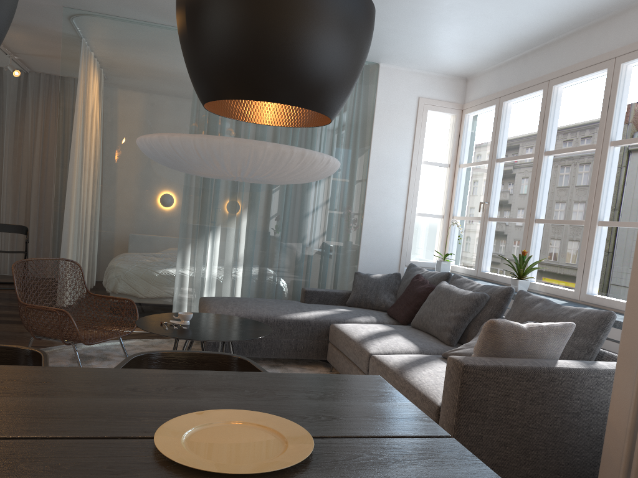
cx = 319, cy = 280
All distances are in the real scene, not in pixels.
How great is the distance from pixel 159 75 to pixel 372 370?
131 inches

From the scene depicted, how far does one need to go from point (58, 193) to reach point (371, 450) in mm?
4459

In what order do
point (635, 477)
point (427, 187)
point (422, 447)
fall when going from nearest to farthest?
1. point (422, 447)
2. point (635, 477)
3. point (427, 187)

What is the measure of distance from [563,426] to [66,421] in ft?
7.06

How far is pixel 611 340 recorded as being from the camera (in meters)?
3.35

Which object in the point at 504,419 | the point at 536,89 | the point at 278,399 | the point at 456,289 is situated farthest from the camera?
the point at 536,89

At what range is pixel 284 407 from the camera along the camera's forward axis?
1520 mm

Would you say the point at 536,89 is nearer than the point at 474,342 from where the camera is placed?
No

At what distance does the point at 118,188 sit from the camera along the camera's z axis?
4.97 metres

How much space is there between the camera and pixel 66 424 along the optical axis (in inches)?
49.8

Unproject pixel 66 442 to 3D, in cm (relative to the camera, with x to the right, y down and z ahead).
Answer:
(-54, 34, 117)

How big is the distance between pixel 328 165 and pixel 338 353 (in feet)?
4.51

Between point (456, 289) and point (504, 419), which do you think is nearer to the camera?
point (504, 419)

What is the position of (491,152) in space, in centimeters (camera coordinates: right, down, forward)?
(159, -118, 507)

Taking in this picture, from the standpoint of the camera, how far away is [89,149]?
486 cm

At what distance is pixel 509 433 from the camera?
2.47 m

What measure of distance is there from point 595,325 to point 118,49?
437cm

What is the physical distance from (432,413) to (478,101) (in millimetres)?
3774

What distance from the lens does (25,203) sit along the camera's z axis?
748 centimetres

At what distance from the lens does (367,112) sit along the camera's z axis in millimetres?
5432

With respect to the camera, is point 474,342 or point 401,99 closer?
point 474,342

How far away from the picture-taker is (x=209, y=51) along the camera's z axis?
1.02 meters

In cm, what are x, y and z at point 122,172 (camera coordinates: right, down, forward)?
(-177, -98, 496)
